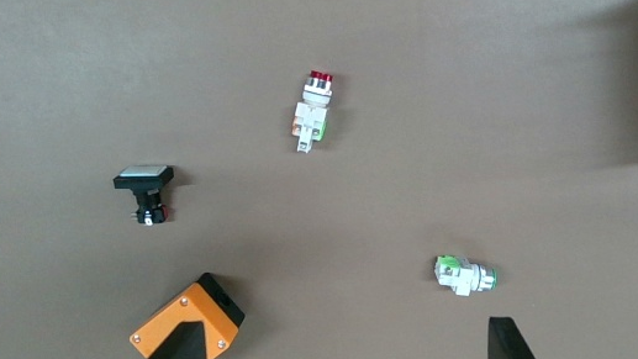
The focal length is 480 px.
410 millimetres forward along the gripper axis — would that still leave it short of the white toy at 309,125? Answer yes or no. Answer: No
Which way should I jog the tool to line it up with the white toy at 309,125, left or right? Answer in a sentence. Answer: The white toy at 309,125 is positioned to the gripper's left.
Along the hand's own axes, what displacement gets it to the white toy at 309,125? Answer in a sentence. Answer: The hand-frame displacement from the fingertips to the white toy at 309,125 is 61 millimetres to the left, 59 millimetres up and 322 millimetres forward.
